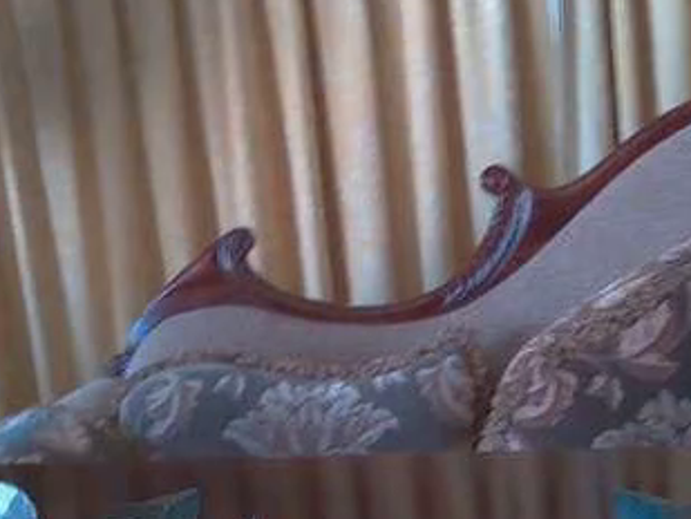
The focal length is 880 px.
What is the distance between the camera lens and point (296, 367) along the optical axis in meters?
1.68

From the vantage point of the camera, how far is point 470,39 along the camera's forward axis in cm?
223.0

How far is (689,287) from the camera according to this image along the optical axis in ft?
4.67

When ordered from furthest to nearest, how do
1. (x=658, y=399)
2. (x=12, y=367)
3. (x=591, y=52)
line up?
(x=12, y=367), (x=591, y=52), (x=658, y=399)

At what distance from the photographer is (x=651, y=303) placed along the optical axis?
1.45 m

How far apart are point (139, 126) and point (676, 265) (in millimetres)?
1576

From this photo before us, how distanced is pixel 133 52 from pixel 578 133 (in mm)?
1222

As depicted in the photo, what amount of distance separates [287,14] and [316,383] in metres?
1.13

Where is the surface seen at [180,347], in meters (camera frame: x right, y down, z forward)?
(-0.342, 0.185, 1.824)

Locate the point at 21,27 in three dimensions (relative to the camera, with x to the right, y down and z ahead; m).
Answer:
(-0.909, -0.649, 2.514)

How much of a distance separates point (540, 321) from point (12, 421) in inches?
40.11

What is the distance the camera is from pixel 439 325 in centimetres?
175.9

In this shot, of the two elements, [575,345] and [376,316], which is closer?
[575,345]

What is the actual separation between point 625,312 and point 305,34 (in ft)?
4.07

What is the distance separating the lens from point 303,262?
241.9 cm

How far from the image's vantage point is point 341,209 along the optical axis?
7.796 ft

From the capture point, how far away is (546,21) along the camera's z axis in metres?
2.19

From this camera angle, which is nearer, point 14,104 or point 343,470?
point 343,470

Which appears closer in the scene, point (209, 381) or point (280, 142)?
point (209, 381)

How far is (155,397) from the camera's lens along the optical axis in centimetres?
164.4

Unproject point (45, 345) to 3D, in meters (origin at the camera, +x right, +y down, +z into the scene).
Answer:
(-0.886, 0.258, 2.608)

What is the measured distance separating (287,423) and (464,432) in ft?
1.05

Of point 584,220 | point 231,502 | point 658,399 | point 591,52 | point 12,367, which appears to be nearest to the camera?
point 231,502
